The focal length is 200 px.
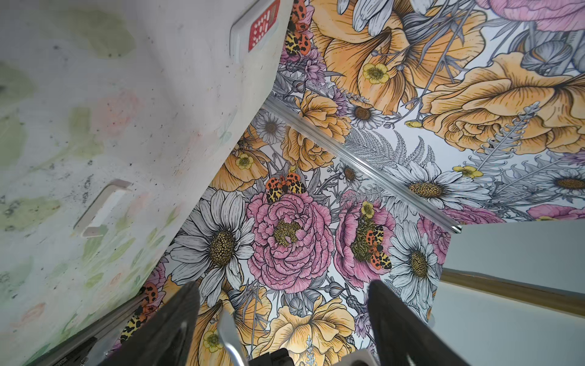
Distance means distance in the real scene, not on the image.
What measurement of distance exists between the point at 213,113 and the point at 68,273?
280 millimetres

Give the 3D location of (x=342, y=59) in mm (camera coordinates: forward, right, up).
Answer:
(524, 145, 278)

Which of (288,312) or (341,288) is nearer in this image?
(288,312)

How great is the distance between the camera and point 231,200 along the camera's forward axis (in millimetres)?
729

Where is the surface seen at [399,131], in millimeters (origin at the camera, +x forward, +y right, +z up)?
(628, 350, 127)

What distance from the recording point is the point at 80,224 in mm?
209

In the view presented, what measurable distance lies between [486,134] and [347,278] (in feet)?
1.91

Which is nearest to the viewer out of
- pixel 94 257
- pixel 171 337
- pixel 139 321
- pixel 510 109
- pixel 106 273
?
pixel 171 337

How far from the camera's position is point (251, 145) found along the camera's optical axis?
2.582ft

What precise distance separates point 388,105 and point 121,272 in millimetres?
705

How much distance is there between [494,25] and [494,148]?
0.31m

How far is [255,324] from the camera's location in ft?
2.20

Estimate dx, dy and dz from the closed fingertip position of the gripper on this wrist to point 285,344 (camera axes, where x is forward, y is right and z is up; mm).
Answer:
(582, 3, -466)

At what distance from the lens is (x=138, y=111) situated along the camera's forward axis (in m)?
0.20

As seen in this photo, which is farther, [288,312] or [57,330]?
[288,312]

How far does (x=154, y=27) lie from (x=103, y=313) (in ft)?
1.60

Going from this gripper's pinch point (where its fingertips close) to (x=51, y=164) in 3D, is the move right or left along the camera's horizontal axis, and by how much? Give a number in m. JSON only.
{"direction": "left", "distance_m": 0.172}

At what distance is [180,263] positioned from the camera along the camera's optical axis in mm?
656

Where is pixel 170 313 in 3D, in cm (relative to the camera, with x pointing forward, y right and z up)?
(7.3, -4.1, -4.6)

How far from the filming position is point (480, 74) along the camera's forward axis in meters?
0.40

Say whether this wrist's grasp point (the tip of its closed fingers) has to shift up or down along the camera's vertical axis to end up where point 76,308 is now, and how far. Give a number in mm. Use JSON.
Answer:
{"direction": "down", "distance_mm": 124}

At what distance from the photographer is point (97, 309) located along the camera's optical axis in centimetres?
35.9

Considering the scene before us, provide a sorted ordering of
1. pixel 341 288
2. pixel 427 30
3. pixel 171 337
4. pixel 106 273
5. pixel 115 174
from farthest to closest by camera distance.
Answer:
pixel 341 288 > pixel 427 30 > pixel 106 273 > pixel 115 174 > pixel 171 337

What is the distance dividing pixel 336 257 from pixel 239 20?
0.73m

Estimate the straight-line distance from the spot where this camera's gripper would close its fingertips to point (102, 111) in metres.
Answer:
0.19

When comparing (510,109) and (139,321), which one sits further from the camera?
(139,321)

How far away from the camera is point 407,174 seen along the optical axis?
2.558 feet
